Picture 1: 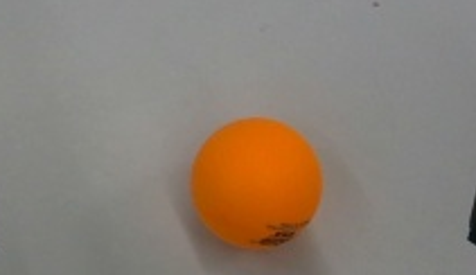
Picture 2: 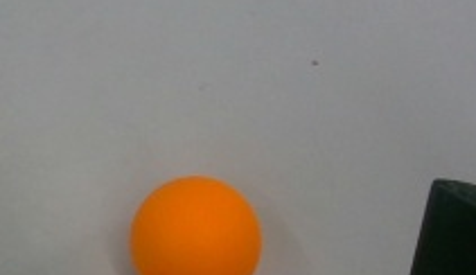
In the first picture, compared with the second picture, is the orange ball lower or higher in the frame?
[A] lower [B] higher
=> [B]
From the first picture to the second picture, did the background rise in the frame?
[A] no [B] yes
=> [A]
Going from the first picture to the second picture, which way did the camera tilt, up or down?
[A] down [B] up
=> [B]
